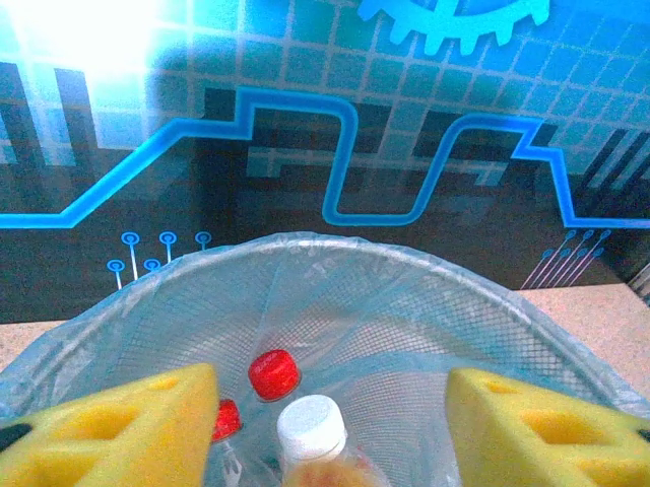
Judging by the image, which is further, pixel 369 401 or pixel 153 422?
pixel 369 401

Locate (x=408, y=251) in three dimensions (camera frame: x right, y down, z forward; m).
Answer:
(0.049, 0.005, 0.230)

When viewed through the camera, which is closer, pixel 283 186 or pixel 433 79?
pixel 433 79

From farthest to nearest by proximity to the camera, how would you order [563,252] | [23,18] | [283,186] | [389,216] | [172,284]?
[563,252] → [389,216] → [283,186] → [23,18] → [172,284]

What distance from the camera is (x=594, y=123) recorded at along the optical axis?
459 millimetres

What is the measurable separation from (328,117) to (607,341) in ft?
1.904

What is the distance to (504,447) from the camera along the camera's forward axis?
64 mm

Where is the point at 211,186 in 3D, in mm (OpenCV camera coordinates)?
(-112, -56, 393)

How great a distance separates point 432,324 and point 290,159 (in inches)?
8.89

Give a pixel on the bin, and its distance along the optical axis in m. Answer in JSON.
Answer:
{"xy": [406, 259], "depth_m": 0.228}

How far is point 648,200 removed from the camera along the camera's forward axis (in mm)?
589

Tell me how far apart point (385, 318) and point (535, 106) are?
0.322 m

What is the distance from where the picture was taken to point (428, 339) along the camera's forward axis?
0.815 ft

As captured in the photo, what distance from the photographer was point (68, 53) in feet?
0.944

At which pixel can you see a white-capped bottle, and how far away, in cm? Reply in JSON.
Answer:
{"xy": [312, 428], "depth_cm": 18.9}

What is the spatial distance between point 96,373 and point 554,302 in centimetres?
70.1

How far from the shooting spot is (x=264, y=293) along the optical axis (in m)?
0.228

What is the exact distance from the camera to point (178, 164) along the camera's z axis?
0.369 m

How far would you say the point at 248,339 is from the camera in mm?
244
